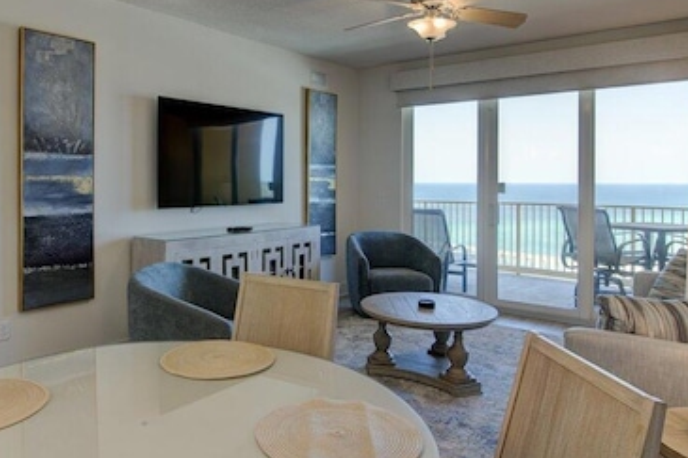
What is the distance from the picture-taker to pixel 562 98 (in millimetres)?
5049

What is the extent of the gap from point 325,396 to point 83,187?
251cm

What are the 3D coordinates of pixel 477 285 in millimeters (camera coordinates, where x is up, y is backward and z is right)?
(-530, -5535, 1261)

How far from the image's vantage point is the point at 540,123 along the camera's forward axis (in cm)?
517

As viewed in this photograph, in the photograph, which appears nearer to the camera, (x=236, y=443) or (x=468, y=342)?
(x=236, y=443)

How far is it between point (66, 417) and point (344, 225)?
4.74 metres

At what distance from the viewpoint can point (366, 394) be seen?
1.48m

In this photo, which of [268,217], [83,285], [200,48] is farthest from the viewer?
[268,217]

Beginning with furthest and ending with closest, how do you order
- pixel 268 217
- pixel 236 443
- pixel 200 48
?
pixel 268 217 → pixel 200 48 → pixel 236 443

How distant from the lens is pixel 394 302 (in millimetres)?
3588

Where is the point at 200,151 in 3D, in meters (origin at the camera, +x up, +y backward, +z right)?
(0.62, -3.98, -1.15)

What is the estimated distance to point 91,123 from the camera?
321 centimetres

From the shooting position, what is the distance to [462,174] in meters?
5.57

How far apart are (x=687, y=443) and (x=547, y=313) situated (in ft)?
12.3

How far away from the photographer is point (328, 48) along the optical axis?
194 inches

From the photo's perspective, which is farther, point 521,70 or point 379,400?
point 521,70

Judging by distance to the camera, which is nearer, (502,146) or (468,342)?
(468,342)

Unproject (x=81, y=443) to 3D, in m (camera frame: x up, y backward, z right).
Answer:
(-0.46, -1.09, -0.57)

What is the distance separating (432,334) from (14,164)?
10.6 ft

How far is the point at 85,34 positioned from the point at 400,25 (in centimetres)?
243

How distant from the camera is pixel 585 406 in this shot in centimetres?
114

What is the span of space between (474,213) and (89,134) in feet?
12.6

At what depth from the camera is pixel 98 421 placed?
120cm
